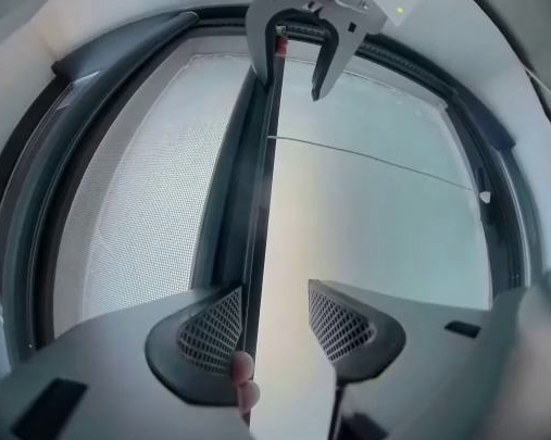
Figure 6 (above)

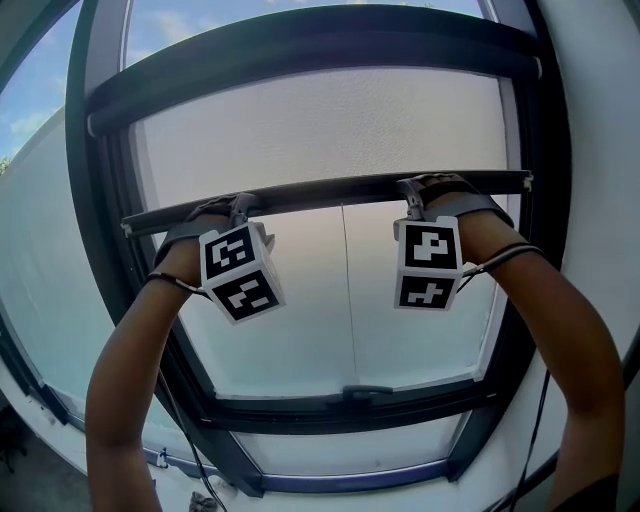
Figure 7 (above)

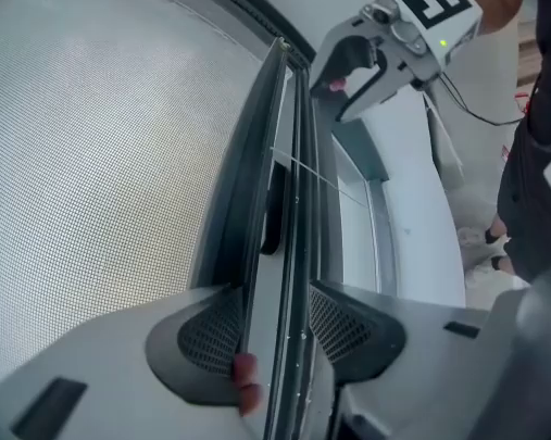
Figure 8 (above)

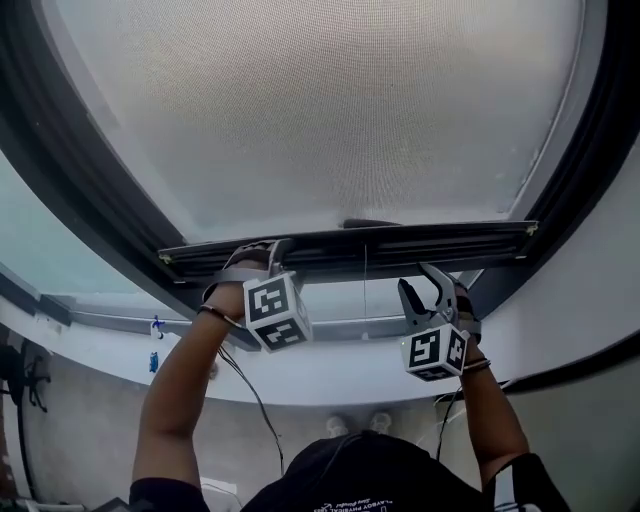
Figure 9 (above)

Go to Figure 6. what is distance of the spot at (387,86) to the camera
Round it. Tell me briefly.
The spot at (387,86) sits about 0.31 metres away.
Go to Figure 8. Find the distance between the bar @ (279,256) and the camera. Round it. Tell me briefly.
About 0.16 metres.
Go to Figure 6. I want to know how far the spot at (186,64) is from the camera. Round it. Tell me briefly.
About 0.25 metres.
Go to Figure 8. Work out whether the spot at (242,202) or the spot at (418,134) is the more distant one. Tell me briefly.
The spot at (418,134) is further away.
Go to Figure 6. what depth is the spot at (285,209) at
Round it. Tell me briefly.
It's roughly 0.19 metres from the lens.
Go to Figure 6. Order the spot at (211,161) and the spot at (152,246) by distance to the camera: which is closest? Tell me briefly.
It's the spot at (152,246).
